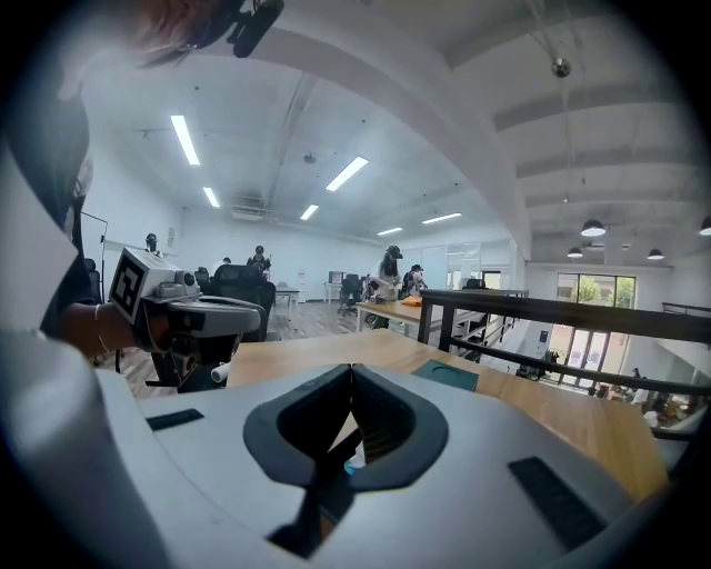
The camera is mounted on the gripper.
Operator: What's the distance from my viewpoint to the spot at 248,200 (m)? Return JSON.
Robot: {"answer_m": 4.70}
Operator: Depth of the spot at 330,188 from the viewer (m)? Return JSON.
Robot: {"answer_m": 3.20}
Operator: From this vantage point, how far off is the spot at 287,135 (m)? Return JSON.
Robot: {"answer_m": 2.36}
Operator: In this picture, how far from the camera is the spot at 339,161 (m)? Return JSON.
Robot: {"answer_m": 3.33}
